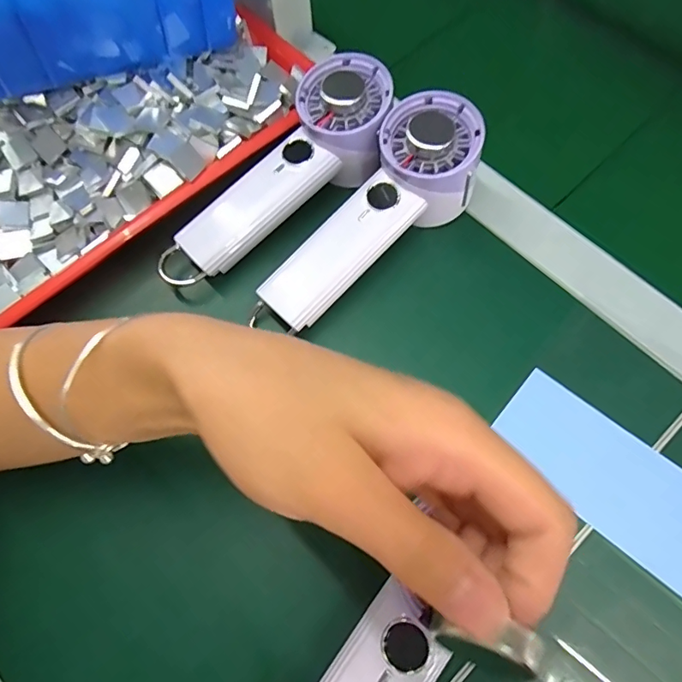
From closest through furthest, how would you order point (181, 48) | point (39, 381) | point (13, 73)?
point (39, 381)
point (13, 73)
point (181, 48)

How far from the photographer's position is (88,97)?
336 mm

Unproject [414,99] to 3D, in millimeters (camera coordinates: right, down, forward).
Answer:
(46, -153, 308)

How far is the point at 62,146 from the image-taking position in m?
0.348

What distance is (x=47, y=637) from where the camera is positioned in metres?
0.282

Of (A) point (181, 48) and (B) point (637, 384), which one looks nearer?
(B) point (637, 384)

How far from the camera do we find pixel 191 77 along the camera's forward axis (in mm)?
356

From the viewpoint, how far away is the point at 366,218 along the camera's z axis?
1.012 feet

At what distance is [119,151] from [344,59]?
0.166 meters

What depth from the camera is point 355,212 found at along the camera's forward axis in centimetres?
31.1

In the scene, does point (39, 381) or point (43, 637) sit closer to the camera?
point (39, 381)

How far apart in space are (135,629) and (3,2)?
37.0 centimetres

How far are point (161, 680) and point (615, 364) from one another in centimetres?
34.9

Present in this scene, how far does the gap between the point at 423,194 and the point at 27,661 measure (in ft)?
1.180

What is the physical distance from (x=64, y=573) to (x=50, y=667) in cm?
5.1

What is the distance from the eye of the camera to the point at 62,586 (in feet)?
0.947

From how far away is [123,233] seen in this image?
32.4 cm

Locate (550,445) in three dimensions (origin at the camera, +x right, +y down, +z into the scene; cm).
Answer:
(12.4, 6.2, 28.9)

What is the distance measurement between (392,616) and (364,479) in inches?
5.06

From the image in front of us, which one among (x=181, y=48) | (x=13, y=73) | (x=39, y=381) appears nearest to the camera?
(x=39, y=381)

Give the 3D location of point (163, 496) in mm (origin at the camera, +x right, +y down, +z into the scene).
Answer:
(-114, 100, 313)

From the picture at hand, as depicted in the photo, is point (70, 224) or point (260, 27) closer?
point (70, 224)

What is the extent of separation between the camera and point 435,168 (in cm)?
30.3
